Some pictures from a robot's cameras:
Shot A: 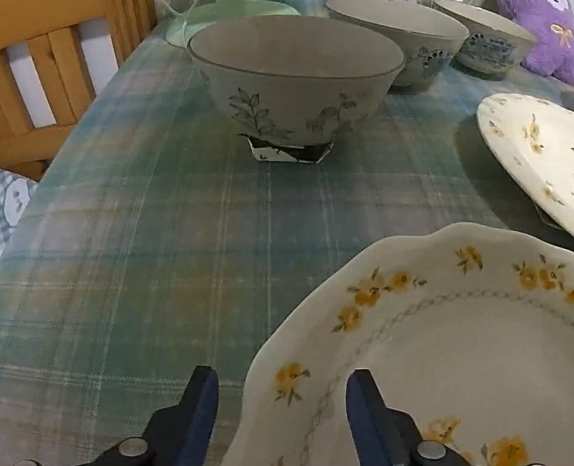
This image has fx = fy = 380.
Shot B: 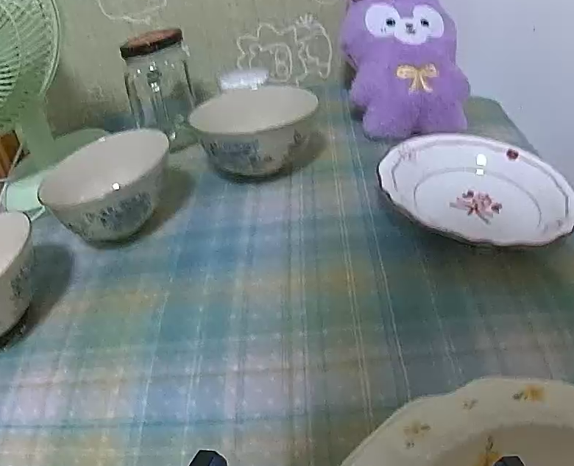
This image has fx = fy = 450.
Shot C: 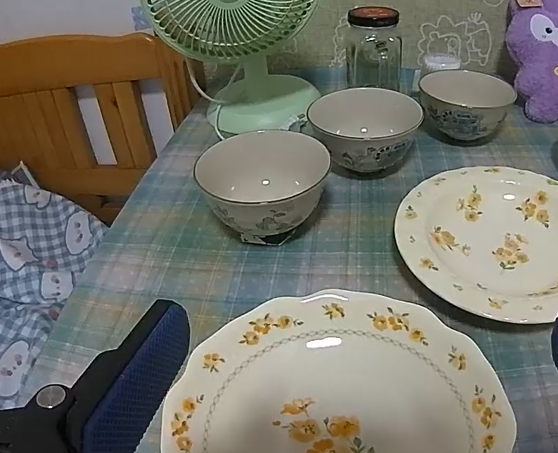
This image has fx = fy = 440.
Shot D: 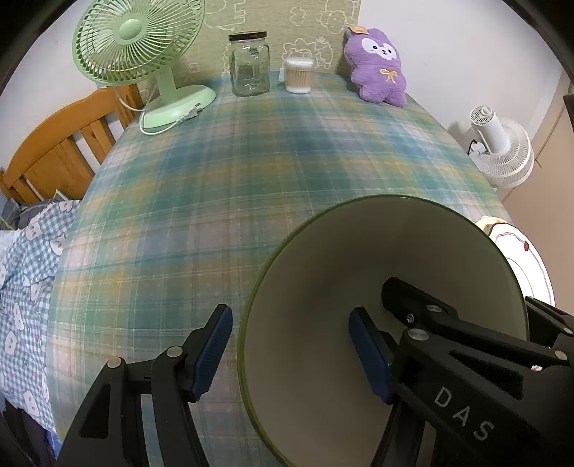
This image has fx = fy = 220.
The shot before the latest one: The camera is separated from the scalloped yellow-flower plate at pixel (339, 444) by 257 millimetres.
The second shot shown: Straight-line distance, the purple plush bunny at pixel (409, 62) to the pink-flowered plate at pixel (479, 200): 182 millimetres.
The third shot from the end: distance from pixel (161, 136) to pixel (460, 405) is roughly 333 millimetres
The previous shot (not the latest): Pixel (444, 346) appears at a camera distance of 276 millimetres.
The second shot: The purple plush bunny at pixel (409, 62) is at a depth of 459 millimetres.
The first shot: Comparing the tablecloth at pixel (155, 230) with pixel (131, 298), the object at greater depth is the tablecloth at pixel (155, 230).
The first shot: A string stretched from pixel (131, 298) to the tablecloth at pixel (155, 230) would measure 44 millimetres.
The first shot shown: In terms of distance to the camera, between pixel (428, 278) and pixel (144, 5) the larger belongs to pixel (144, 5).
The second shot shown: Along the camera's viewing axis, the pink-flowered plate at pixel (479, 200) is 379 millimetres out.
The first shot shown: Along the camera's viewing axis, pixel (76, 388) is 135 millimetres out.
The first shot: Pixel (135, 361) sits 146 millimetres from the camera.
